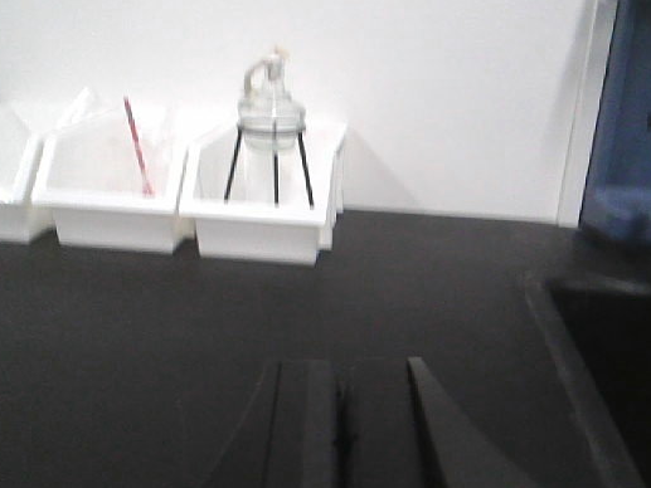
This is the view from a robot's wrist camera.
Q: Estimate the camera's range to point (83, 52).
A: ~0.830 metres
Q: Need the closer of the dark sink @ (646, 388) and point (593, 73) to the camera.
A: the dark sink @ (646, 388)
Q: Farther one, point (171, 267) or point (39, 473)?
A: point (171, 267)
